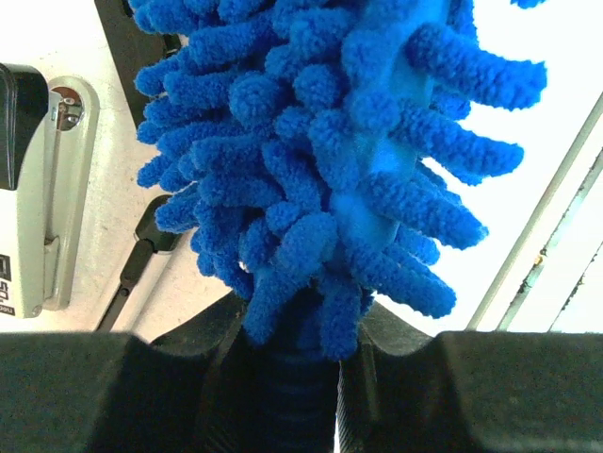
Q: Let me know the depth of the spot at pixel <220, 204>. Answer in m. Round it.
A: 0.09 m
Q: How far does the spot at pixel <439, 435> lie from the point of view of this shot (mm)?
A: 43 mm
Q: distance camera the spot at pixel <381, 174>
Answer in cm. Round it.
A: 8 cm
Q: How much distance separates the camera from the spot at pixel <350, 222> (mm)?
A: 79 mm
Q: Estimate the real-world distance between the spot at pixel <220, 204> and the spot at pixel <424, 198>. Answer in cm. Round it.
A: 4 cm
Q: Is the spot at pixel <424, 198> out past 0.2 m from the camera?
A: no
